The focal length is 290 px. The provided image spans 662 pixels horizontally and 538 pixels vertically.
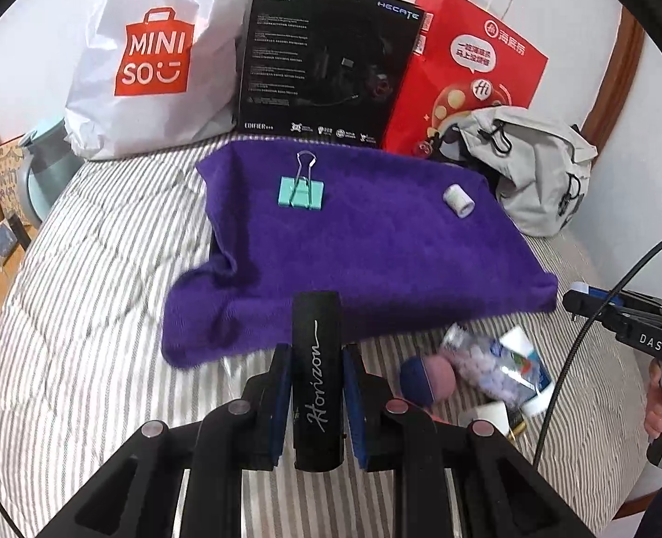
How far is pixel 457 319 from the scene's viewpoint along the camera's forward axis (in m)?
0.218

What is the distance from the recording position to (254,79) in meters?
0.298

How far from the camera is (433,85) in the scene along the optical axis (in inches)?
12.16

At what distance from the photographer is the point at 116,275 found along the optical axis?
0.188 m

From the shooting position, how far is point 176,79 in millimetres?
221

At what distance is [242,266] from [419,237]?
0.178m

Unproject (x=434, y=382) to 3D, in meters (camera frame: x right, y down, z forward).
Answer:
(0.070, 0.075, 0.173)

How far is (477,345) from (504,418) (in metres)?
0.060

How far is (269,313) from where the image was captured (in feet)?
0.531

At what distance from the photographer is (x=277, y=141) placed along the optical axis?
0.287 meters

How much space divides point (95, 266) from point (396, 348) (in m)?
0.260

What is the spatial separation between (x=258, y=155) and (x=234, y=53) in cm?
14.7

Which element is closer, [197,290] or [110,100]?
[197,290]

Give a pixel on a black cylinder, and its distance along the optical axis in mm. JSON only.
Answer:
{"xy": [318, 375], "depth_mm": 106}

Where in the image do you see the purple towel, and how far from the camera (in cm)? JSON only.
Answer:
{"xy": [367, 254], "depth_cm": 25.2}

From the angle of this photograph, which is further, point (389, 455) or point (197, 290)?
point (197, 290)

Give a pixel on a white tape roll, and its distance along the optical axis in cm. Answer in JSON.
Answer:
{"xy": [458, 199], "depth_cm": 31.9}

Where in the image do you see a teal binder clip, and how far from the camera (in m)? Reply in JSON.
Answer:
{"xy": [301, 191], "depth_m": 0.267}

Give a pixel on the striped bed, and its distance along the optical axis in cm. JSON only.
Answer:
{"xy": [88, 282], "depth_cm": 17.5}

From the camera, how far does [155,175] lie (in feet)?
0.892

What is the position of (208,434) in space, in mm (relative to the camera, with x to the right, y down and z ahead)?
(-31, 42, 59)

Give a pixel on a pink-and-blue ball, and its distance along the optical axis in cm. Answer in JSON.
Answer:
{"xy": [428, 380], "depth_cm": 17.2}
